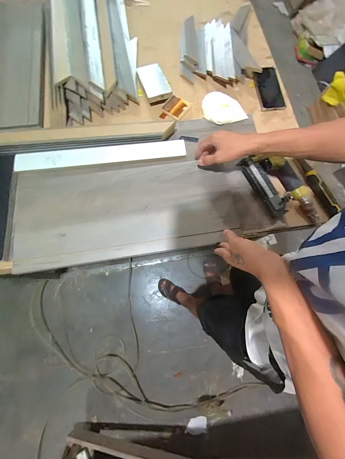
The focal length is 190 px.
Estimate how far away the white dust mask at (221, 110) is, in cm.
57.0
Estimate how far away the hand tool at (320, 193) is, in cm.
49.0
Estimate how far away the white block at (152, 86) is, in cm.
59.5
